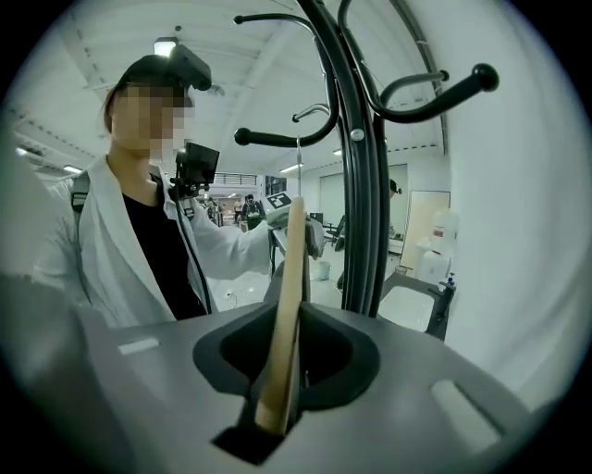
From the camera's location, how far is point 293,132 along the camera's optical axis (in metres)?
2.657

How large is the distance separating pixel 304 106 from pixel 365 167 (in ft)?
8.604

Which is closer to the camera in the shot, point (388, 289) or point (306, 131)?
point (388, 289)

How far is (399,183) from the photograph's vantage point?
3258 millimetres

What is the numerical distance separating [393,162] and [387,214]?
178.88 inches

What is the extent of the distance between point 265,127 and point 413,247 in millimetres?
4492

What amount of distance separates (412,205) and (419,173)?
0.876 metres

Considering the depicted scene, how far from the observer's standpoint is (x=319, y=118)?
2.079 m

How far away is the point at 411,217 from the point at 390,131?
6.976ft

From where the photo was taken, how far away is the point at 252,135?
0.125 metres

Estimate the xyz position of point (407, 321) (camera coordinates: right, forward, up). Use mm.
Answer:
(569, 528, -443)

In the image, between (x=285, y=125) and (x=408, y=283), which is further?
(x=285, y=125)

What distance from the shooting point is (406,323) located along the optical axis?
52.0 centimetres

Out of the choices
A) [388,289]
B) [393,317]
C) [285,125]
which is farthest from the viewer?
[285,125]

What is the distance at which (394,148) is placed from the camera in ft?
9.594

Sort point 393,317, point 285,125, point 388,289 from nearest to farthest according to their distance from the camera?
point 393,317 < point 388,289 < point 285,125

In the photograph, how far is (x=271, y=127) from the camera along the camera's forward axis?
241.5 cm

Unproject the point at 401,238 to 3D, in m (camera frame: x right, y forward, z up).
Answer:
(2.984, 3.369, -0.106)

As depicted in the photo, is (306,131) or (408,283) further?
(306,131)

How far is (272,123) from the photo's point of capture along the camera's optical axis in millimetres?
2283

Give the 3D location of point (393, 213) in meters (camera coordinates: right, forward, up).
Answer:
(2.824, 3.524, 0.612)

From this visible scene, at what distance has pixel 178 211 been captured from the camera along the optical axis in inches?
11.37

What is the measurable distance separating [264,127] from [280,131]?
383mm
